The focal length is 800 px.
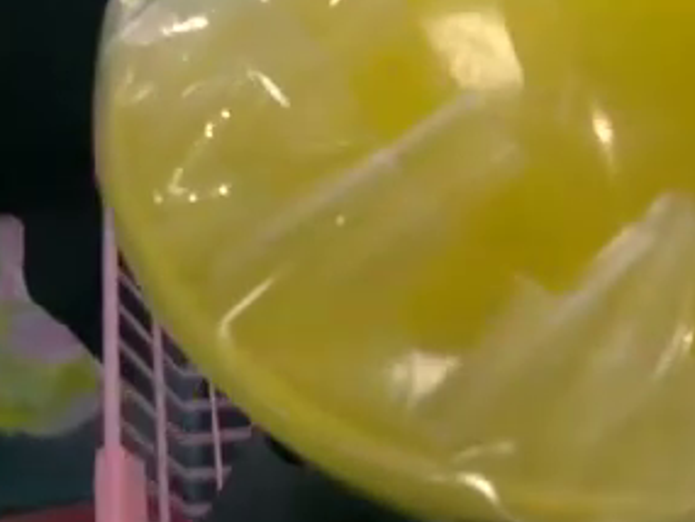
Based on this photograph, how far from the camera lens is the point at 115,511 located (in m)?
0.368

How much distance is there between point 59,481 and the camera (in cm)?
59.9

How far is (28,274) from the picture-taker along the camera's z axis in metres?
0.480

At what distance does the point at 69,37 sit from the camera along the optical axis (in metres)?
0.582

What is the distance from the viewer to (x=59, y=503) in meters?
0.594

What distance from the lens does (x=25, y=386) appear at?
0.534 m
